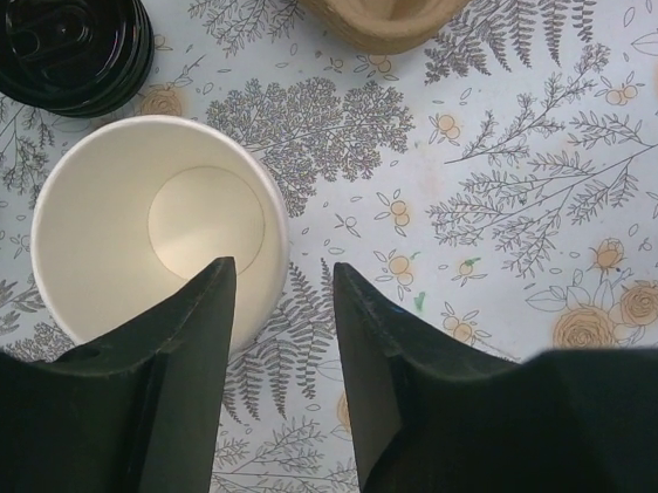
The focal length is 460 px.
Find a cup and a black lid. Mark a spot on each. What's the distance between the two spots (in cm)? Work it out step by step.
Cup: at (157, 194), depth ≈ 24.4 cm
Black lid: at (55, 27), depth ≈ 25.7 cm
Gap across the image ≈ 11.4 cm
Depth gap = 25.7 − 24.4 = 1.3 cm
Total distance = √(gap across the image² + depth gap²) = √(11.4² + 1.3²) = 11.5 cm
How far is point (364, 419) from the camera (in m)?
0.089
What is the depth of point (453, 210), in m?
0.292
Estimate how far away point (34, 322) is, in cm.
30.8
